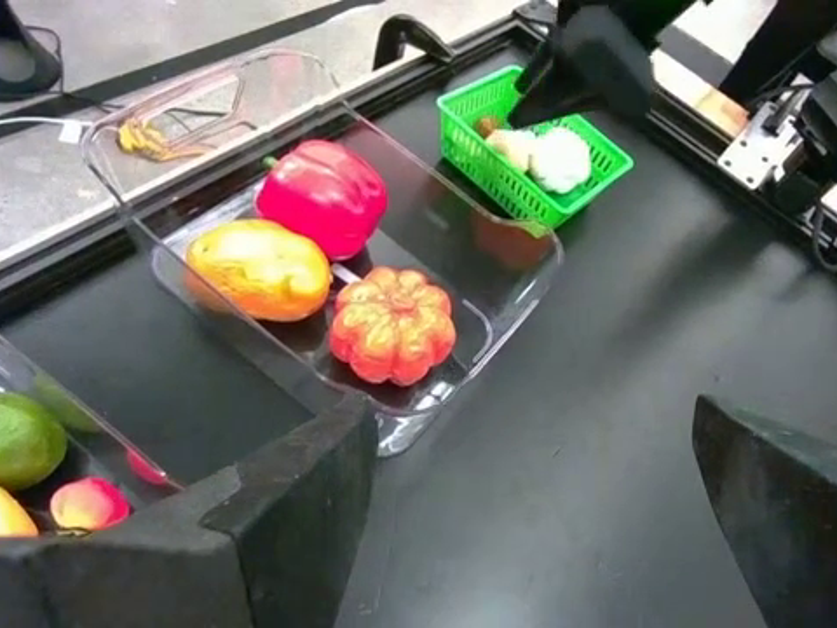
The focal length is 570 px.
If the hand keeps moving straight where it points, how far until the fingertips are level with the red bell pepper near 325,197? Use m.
0.29 m
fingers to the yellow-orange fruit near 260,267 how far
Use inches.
11 in
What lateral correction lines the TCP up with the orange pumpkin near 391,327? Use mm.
Left by 71 mm
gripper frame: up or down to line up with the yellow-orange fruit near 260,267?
Down
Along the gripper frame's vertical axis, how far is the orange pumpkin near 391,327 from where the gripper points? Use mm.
Down by 68 mm
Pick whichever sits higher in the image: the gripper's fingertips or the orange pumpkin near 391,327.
The orange pumpkin near 391,327
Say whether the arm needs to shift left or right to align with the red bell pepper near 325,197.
Left
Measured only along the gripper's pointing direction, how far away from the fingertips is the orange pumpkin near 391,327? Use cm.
23 cm
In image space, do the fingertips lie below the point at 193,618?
No
